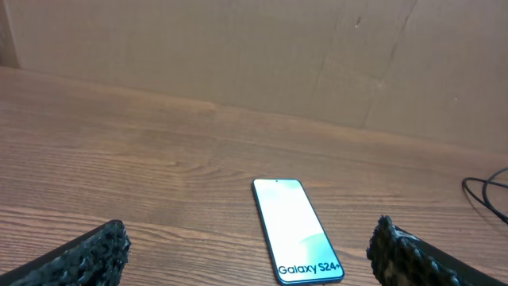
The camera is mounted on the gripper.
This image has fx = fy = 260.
> How far away along the pointing direction is the phone near <305, 262> from the gripper fingertips in mm? Just the number.
122
> Which side of the fingers is the phone near <305, 262> on, and how far over in mm? Just the number. Use signs: + is right.
56
